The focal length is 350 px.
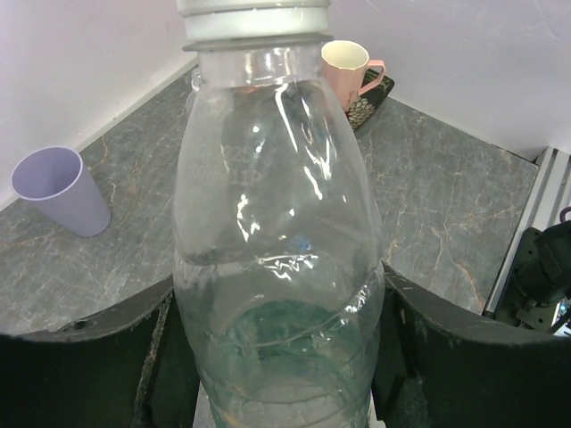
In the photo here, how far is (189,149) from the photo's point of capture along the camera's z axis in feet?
0.28

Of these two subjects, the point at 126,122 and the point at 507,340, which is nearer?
the point at 507,340

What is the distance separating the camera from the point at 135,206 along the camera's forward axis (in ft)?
1.87

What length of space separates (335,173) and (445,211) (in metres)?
0.56

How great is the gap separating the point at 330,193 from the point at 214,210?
27 millimetres

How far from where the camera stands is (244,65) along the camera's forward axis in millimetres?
78

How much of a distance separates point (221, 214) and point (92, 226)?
52.1 centimetres

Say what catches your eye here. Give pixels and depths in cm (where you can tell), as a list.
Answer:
- pink mug (346, 71): 57.9 cm
- clear bottle (277, 241)
- purple cup (58, 188)

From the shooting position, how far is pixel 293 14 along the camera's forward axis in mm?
74

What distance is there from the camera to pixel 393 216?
577 millimetres

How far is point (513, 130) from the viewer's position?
0.68 metres

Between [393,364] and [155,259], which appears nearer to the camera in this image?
[393,364]

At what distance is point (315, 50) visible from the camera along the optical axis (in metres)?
0.08

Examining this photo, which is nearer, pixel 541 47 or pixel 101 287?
pixel 101 287

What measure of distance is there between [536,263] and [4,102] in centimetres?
79.8

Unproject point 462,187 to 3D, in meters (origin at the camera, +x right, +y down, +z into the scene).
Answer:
(0.303, -0.049, 0.612)

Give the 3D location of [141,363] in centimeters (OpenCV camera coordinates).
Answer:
(-3.1, 3.1, 7.2)

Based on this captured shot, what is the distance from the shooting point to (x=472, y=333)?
67 millimetres
